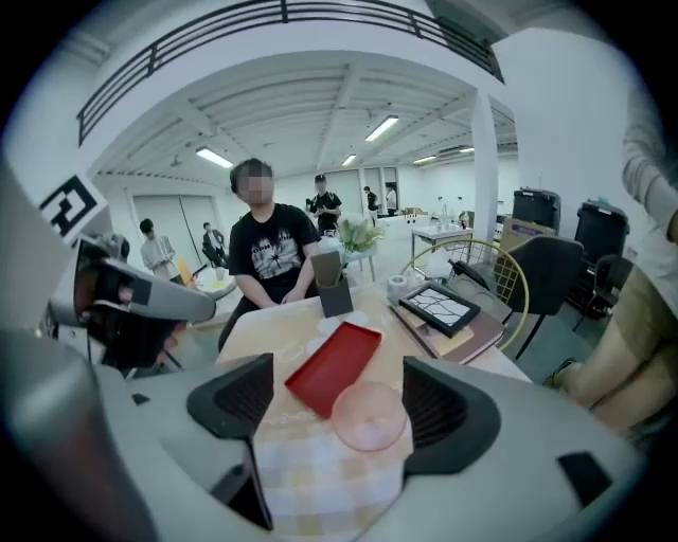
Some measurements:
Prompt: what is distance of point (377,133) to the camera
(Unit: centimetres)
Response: Roughly 247.7 cm

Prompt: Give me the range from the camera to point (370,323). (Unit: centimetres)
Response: Roughly 37.7 cm

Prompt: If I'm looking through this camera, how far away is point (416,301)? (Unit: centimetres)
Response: Roughly 35.3 cm

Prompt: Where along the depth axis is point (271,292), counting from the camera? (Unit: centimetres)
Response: Roughly 75.8 cm

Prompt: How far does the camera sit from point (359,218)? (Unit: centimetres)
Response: Roughly 39.4 cm

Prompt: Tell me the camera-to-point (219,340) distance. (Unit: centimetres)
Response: Roughly 56.5 cm

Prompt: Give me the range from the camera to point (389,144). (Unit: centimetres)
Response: Roughly 343.1 cm

